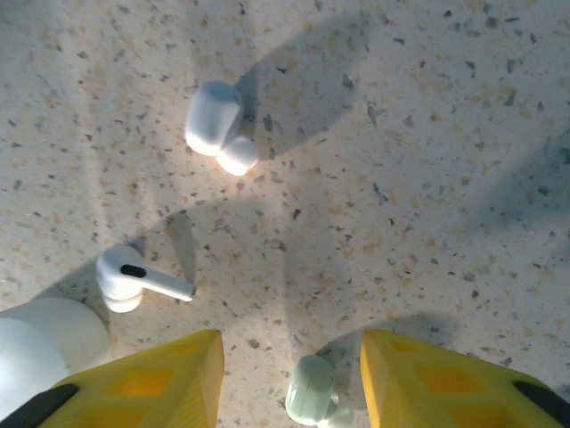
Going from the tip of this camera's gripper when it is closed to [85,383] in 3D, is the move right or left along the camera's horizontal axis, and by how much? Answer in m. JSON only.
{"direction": "left", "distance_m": 0.038}

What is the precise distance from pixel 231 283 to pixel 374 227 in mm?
51

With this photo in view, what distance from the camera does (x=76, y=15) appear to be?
0.372 ft

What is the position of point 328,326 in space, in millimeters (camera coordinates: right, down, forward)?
(14, 36, 115)

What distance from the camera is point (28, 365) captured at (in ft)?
0.348

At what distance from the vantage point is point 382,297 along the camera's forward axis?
0.363 ft

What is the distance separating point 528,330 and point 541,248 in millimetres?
26

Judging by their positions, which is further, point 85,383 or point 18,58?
point 18,58

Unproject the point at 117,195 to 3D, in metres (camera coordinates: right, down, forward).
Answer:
(-0.059, -0.008, 0.121)

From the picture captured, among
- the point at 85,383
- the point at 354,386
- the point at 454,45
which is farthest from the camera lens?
the point at 354,386

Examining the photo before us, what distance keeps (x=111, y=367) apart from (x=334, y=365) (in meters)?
0.073

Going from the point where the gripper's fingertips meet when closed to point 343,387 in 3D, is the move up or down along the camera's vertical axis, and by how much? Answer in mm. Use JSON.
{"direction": "down", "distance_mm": 23}

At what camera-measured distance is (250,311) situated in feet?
0.391

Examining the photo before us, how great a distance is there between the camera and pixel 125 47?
0.112m

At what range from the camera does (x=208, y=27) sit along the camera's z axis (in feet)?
0.350

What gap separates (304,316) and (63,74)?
0.115 meters

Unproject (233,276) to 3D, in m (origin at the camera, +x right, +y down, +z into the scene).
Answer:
(-0.018, 0.020, 0.118)

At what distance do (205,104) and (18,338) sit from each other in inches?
3.60

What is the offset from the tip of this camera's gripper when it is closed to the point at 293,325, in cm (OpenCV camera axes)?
(0.1, 0.2, 2.4)

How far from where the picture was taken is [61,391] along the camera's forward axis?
61mm

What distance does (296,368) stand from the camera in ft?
0.387

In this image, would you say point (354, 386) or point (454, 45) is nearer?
point (454, 45)

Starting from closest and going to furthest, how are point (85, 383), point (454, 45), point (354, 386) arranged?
point (85, 383), point (454, 45), point (354, 386)

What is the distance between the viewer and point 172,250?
0.396 ft

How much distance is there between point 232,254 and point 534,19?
10.9 centimetres

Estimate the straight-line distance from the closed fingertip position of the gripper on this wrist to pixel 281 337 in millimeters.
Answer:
27

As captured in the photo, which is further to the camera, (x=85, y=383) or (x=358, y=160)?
(x=358, y=160)
